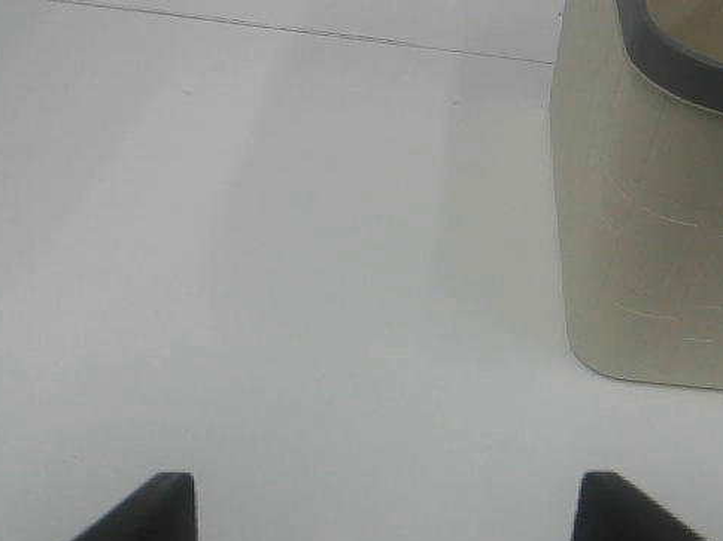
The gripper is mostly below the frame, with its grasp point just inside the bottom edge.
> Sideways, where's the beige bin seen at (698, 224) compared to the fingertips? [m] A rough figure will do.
Right by 0.15m.
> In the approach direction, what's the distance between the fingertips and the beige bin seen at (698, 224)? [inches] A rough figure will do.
10in.
